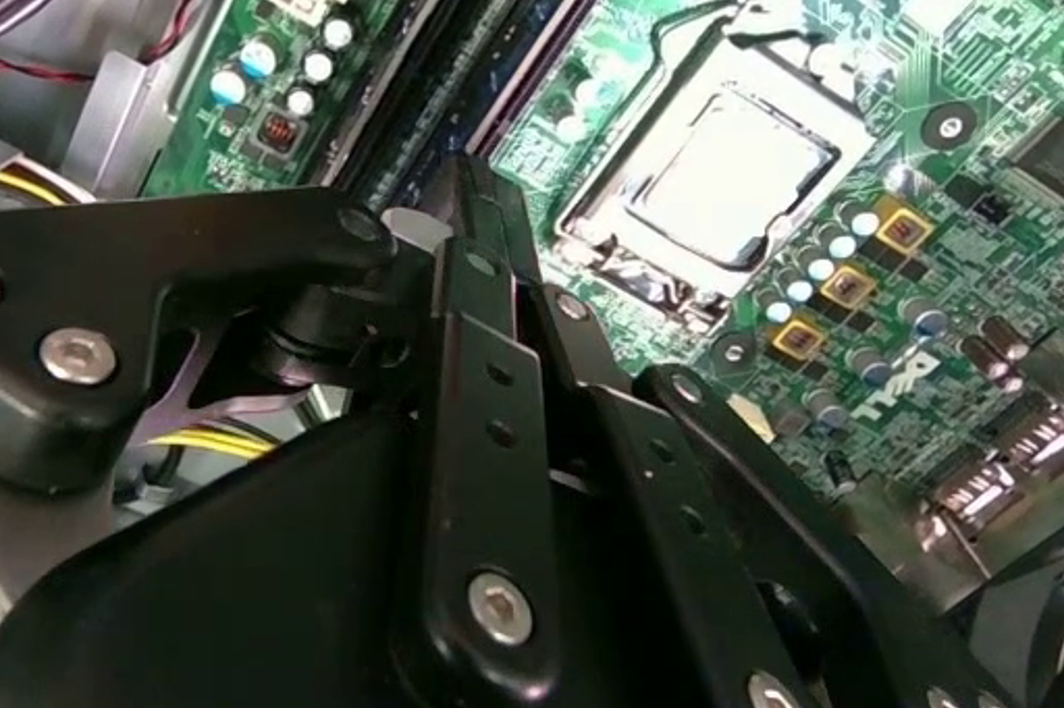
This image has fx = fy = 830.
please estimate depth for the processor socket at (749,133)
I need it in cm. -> 18.7
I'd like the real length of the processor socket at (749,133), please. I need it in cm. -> 7.2
